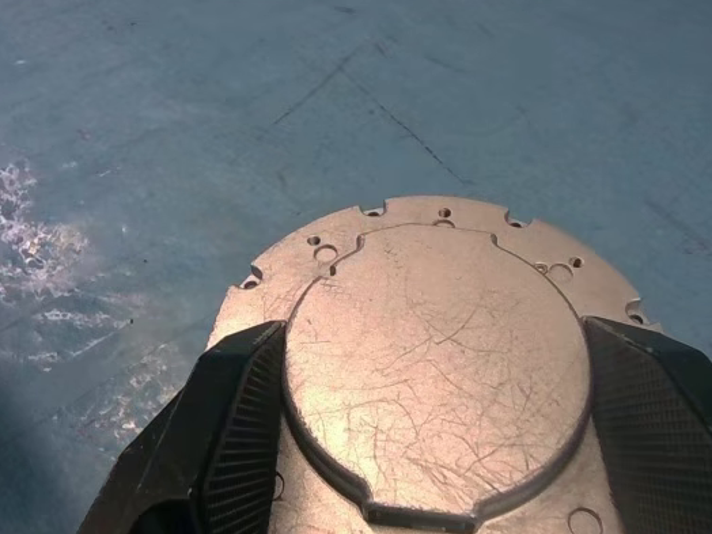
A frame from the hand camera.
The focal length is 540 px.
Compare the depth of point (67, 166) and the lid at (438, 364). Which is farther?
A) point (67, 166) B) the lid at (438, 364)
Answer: A) point (67, 166)
